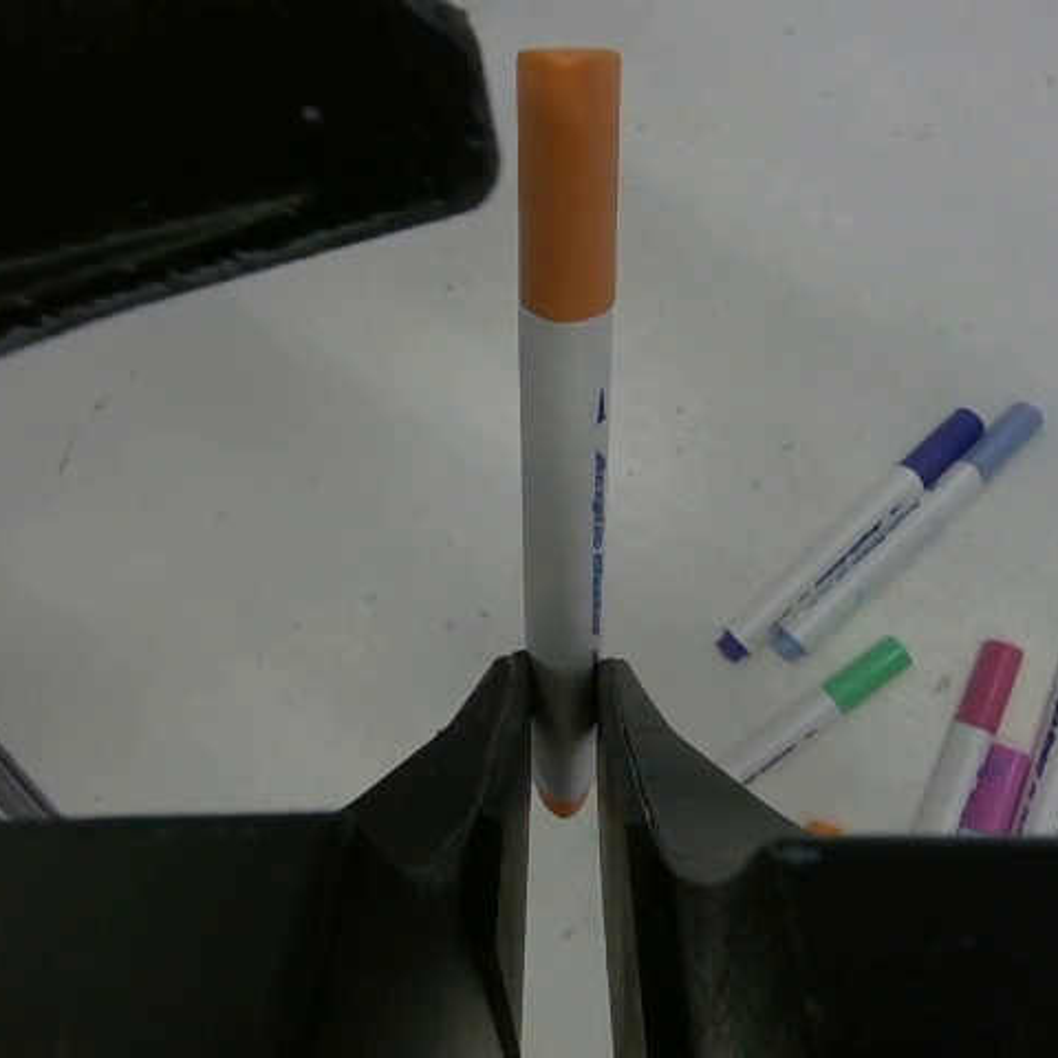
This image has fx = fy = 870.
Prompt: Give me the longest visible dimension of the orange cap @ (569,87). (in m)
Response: My estimate is 0.029 m.

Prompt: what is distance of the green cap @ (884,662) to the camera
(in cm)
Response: It's 29.7 cm away.

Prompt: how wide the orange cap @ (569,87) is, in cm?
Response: It's about 1.1 cm across.

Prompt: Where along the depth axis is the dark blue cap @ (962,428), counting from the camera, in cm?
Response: Depth: 30.5 cm.

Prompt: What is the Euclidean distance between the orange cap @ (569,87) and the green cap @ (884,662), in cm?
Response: Looks like 24.7 cm.

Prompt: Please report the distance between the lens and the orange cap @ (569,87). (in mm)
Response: 94 mm, roughly.

